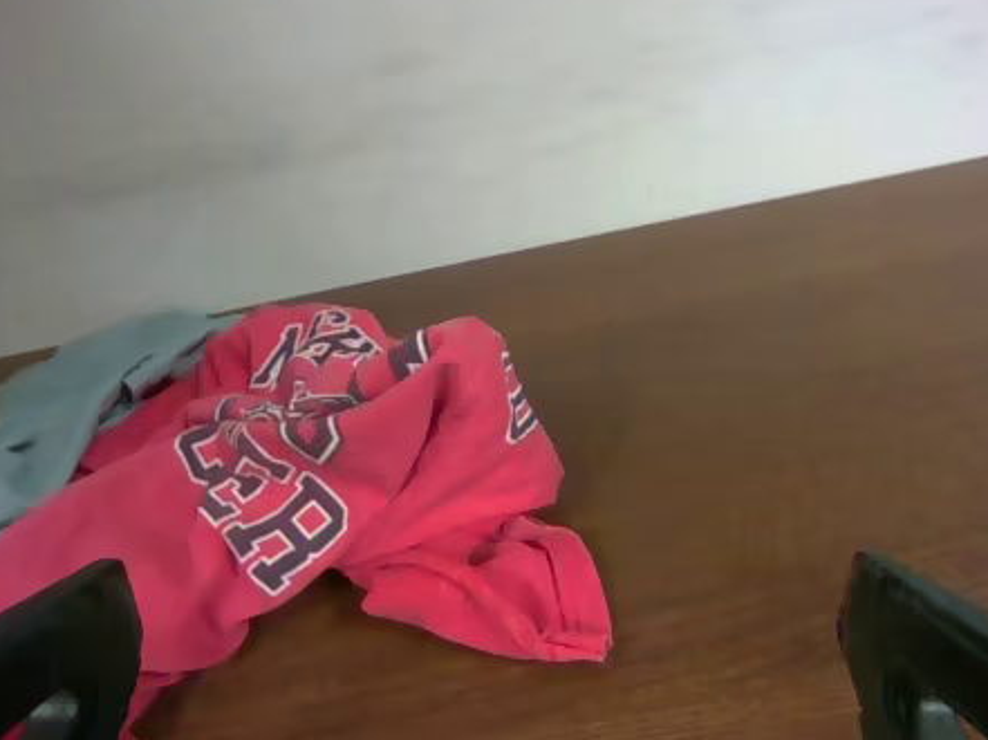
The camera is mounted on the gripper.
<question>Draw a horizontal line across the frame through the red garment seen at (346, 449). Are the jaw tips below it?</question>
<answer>Yes</answer>
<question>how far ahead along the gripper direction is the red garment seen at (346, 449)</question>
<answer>0.166 metres</answer>
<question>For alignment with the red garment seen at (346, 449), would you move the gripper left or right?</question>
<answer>Left</answer>
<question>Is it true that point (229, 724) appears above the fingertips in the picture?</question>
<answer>No</answer>
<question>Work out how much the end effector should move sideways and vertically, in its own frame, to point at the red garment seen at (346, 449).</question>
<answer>Left 0.058 metres and down 0.093 metres</answer>
